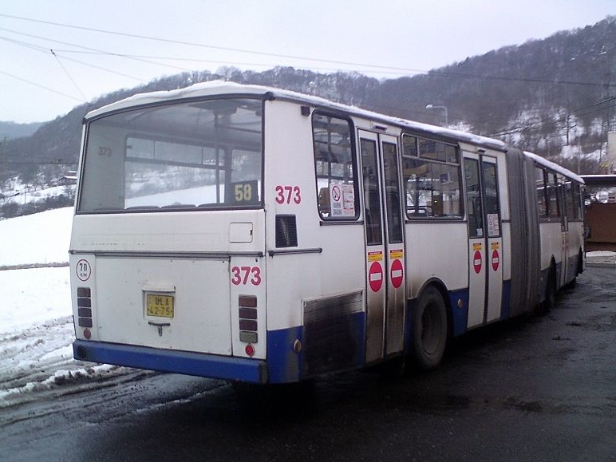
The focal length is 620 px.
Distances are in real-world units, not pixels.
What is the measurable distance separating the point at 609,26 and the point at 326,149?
52877 mm

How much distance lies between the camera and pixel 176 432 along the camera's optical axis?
17.6 ft

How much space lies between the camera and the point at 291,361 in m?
5.06

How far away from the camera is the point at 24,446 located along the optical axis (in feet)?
16.5

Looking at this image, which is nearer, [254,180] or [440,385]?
[254,180]

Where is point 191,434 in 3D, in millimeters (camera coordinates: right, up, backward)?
(-1005, -1748, -5300)

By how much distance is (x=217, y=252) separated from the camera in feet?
17.0

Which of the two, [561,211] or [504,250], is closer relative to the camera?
[504,250]

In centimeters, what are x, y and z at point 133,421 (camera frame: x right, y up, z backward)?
(-160, -175, -565)

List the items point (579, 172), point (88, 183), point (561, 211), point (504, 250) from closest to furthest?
point (88, 183)
point (504, 250)
point (561, 211)
point (579, 172)

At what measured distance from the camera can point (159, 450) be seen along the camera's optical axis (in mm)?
4901

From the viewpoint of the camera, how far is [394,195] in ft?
21.9

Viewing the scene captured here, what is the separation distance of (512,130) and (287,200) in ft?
101

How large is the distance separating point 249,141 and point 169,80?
1784 cm

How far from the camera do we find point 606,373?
7.39 metres

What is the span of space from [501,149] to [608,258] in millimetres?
23820

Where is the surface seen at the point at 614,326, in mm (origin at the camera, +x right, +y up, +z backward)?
(5230, -1632, -10564)

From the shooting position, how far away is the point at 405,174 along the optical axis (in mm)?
6928

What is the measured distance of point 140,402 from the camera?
6269 millimetres

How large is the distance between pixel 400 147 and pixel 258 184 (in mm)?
2336

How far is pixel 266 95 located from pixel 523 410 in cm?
384

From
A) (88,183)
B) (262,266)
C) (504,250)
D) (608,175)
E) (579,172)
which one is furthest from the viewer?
(579,172)

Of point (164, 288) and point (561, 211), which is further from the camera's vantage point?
point (561, 211)
